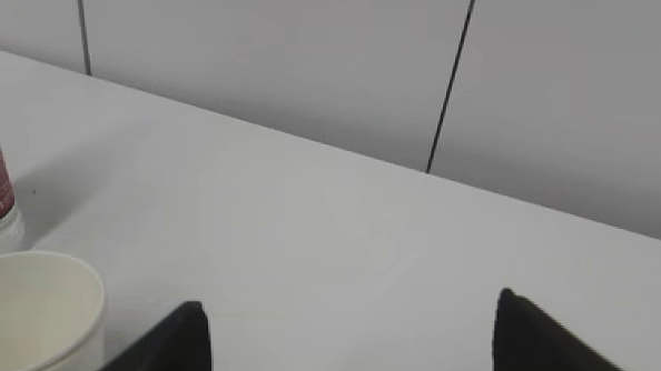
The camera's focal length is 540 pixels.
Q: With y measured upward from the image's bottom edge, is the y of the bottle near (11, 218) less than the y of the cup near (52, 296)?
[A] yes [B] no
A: B
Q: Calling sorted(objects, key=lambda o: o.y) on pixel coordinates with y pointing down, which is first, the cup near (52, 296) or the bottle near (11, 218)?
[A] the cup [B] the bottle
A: B
